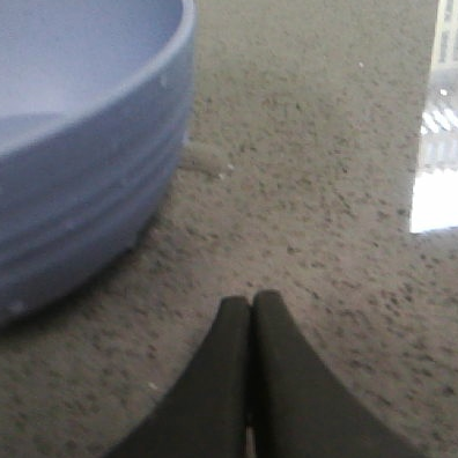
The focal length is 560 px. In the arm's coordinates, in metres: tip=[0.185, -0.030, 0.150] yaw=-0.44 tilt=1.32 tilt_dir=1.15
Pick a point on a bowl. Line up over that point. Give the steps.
Bowl: pixel (19, 138)
Spot straight below the gripper: (270, 425)
Offset right in the image ≈ -0.042 m
Offset up in the image ≈ 0.020 m
Image right, in the arm's axes = (cos(yaw), sin(yaw)) = (cos(-0.44), sin(-0.44)) = (0.905, -0.426)
Image up, in the arm's axes = (-sin(yaw), cos(yaw)) = (0.426, 0.905)
Move = offset right × image right + offset up × image up = -0.042 × (0.905, -0.426) + 0.020 × (0.426, 0.905) = (-0.029, 0.036) m
New position = tip + move = (0.185, -0.030) + (-0.029, 0.036) = (0.156, 0.006) m
Distance to move = √((-0.029)² + 0.036²) = 0.046 m
Lined up before moving (within 0.02 m)? 0.046 ≥ 0.02, so no
